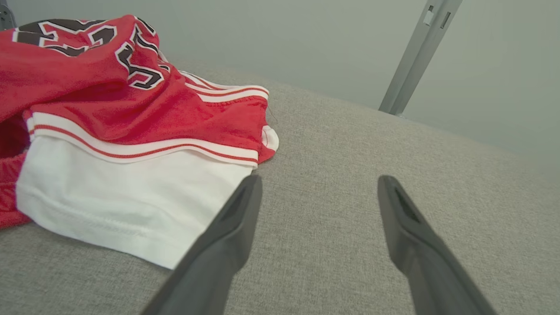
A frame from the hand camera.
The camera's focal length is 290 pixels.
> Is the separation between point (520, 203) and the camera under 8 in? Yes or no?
no
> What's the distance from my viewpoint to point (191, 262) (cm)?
7.1 cm from the camera.
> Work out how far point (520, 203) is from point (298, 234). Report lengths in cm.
That's roughly 28.2 cm.
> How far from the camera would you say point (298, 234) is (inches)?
Roughly 8.5 in from the viewpoint.
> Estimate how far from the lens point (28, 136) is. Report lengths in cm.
I'd say 19.3 cm.
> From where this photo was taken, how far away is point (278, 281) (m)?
Around 0.187 m.
